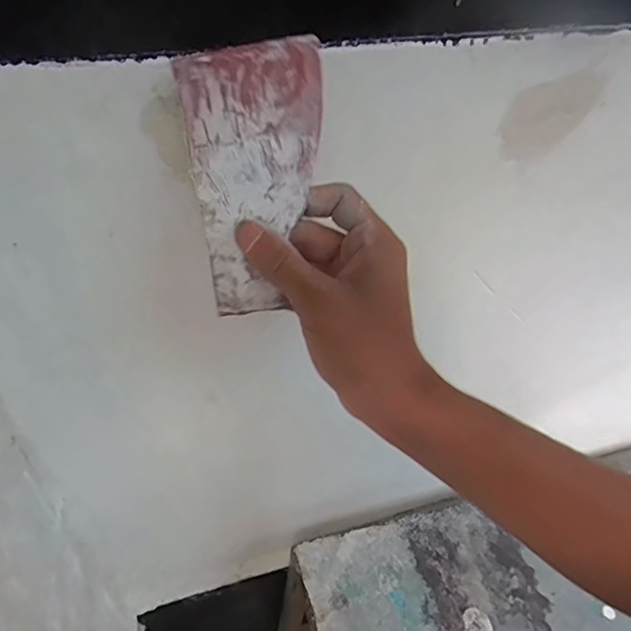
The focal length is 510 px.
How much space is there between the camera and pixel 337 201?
0.885ft

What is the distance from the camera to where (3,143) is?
26.6 centimetres

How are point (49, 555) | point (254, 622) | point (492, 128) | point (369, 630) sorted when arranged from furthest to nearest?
point (254, 622) → point (369, 630) → point (49, 555) → point (492, 128)

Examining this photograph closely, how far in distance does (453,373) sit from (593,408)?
1.225ft

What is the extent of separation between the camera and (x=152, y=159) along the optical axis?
29.4 centimetres

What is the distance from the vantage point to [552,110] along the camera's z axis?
35.2cm

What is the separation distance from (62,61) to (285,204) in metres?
0.129

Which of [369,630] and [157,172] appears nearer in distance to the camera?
[157,172]

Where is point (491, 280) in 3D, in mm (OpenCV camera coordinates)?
(163, -32, 470)

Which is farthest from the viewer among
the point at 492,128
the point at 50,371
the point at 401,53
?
the point at 50,371

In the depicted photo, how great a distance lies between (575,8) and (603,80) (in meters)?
0.062

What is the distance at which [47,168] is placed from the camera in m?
0.281

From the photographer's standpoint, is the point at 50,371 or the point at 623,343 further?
the point at 623,343

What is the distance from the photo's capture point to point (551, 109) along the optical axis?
35.0 centimetres

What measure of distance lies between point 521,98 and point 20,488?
0.496 metres

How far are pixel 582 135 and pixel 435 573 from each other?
1.869 feet

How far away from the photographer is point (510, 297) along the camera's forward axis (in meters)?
0.498

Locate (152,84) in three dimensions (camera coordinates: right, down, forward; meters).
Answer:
(-0.086, -0.122, 0.269)

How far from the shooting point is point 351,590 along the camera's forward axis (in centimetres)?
65.8

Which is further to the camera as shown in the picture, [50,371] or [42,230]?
[50,371]

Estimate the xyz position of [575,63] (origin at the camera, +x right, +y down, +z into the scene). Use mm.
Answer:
(168, -163, 329)

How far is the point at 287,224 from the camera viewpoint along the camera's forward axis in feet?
0.874

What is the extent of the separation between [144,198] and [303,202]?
108mm
